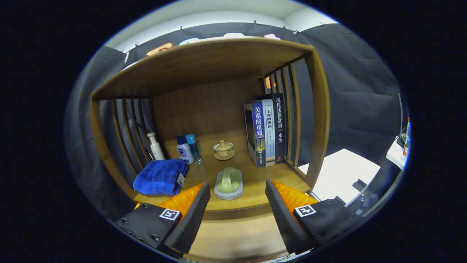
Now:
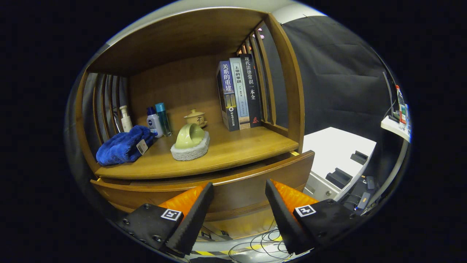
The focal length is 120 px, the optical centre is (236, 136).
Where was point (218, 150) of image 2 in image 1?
[251, 191]
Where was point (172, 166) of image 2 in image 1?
[218, 204]
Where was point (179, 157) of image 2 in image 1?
[223, 198]
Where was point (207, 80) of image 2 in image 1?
[234, 110]
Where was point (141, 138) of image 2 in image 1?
[179, 173]
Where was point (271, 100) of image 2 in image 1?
[296, 149]
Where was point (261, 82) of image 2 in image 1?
[289, 128]
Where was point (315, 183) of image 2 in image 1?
hidden
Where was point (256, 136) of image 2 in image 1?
[280, 178]
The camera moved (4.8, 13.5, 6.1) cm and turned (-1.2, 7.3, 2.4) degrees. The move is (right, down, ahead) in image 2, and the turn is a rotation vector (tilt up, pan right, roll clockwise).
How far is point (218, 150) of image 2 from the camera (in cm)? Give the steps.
In image 1: (251, 191)
Lens distortion: too large to triangulate
Depth by eye ≈ 24.2 cm
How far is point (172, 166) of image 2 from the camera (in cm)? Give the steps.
In image 1: (218, 204)
Lens distortion: too large to triangulate
Depth by eye ≈ 19.5 cm
